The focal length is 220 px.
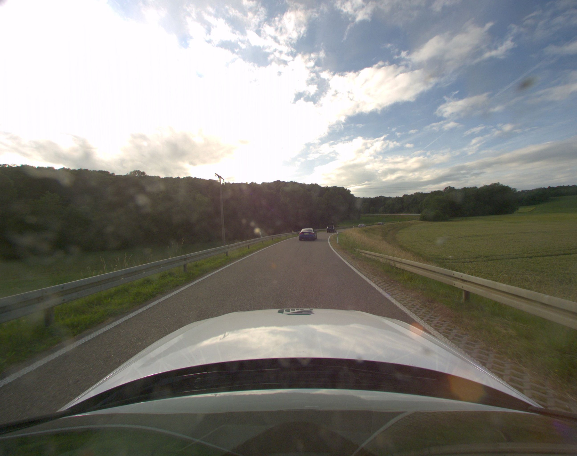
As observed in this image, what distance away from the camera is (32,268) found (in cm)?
4641

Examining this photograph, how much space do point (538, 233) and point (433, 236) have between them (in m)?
19.0

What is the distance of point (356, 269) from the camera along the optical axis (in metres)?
7.87

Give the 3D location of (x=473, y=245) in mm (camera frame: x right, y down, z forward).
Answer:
(30907, 3242, 36823)

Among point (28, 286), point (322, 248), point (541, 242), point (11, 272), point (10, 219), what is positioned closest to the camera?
point (322, 248)

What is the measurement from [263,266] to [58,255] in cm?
10103

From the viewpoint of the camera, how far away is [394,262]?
23.9ft

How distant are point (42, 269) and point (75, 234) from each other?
3820 cm

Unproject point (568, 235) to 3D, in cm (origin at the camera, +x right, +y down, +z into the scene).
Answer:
(5141, 160, 4019)

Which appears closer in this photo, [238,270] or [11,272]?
[238,270]

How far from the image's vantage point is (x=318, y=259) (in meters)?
10.3

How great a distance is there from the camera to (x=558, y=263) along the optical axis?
75.0ft

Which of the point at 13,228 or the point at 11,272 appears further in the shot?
the point at 13,228

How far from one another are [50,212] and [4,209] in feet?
57.8

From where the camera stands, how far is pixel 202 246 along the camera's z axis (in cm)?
7770

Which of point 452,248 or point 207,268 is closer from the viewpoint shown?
point 207,268

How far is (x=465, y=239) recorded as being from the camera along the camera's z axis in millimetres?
44785

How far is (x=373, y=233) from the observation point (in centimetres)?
6427

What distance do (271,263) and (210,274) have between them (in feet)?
9.08

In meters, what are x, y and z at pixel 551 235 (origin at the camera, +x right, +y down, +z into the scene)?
(50.45, 1.65, 42.02)

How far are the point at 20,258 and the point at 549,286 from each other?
123 metres

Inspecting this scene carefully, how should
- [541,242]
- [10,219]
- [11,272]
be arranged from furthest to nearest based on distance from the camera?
[10,219] → [11,272] → [541,242]

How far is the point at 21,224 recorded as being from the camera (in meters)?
69.1
